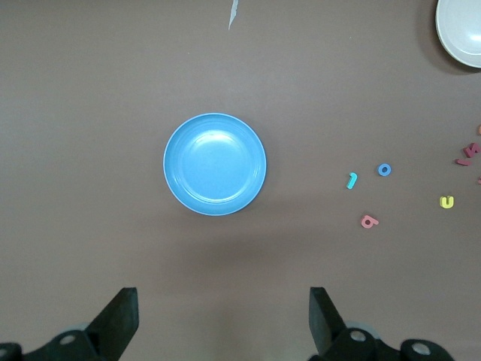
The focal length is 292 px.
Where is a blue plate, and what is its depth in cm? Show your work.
Position in the image: (215, 163)
Endpoints: (163, 164), (266, 164)
Size in pixels = 266 - 163 = 103 px
Actual size ≈ 19.8 cm
Depth = focal length × actual size / size in pixels = 292 × 19.8 / 103 = 56.1 cm
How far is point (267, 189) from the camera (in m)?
0.591
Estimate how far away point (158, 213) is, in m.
0.599
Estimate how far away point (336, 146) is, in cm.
57.8
